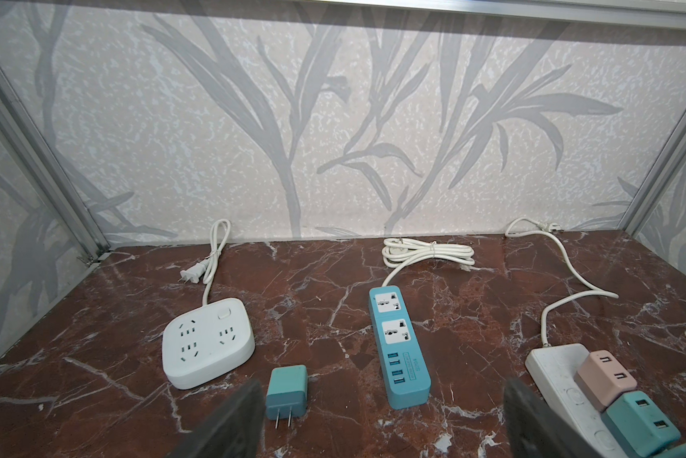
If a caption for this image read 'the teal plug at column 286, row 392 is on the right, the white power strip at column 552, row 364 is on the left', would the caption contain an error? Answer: yes
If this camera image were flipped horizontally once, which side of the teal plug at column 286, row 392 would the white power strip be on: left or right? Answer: left
